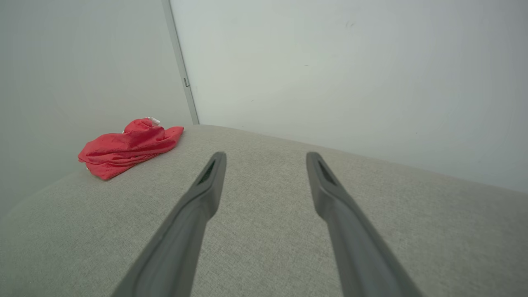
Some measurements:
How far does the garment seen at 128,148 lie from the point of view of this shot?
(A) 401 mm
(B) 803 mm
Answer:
A
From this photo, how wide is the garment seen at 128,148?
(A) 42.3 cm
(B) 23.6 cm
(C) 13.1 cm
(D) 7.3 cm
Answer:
D
